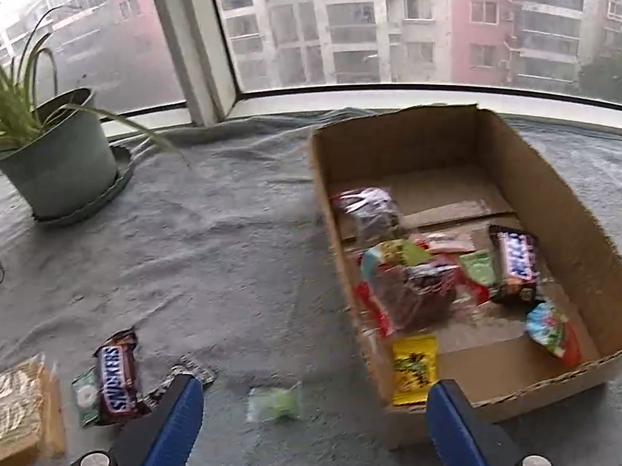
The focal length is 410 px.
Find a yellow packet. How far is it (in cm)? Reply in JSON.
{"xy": [414, 367], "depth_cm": 22.3}
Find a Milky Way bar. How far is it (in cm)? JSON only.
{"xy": [517, 265], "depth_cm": 24.6}
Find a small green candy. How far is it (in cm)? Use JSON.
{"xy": [274, 405], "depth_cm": 23.3}
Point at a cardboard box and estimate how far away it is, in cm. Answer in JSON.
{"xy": [605, 259], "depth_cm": 20.7}
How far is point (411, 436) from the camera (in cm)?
19.2
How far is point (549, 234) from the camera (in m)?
0.266
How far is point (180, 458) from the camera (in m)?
0.089
